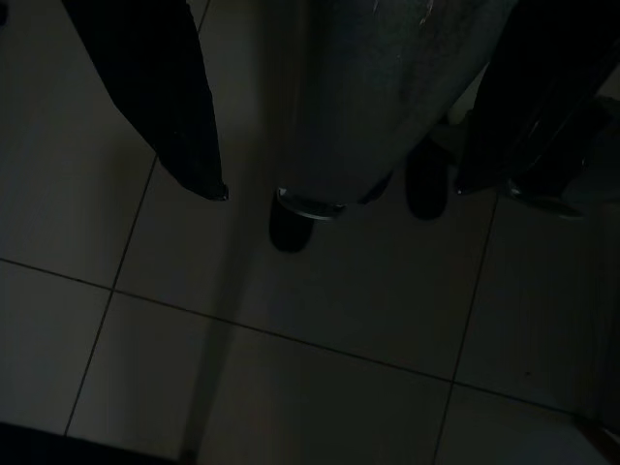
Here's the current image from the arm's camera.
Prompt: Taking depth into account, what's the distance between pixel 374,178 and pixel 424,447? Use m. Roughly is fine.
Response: Roughly 0.65m.

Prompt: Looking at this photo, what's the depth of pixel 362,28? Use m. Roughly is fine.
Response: That's 0.10m.

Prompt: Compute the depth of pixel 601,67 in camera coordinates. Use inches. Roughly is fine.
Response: Estimated at 3in.

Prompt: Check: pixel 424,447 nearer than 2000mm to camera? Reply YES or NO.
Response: YES.

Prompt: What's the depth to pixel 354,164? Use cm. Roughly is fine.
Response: Its depth is about 17cm.

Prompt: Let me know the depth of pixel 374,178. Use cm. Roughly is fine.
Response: Somewhere near 19cm.

